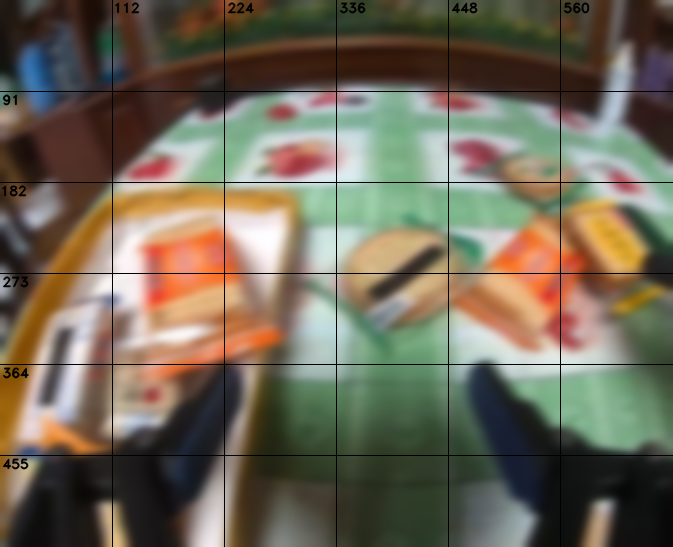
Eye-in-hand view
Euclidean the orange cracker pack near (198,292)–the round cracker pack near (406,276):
5 inches.
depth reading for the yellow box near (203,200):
11 inches.
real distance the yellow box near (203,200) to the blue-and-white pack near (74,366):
7 inches.
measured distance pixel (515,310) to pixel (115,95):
58 inches.
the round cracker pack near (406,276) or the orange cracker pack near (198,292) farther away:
The round cracker pack.
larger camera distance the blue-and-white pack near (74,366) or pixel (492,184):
Pixel (492,184).
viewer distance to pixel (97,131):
41 inches.
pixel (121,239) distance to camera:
11 inches.
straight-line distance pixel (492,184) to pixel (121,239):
14 inches.
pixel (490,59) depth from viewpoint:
38 inches.
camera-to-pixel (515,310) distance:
7 inches.
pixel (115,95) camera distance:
40 inches.
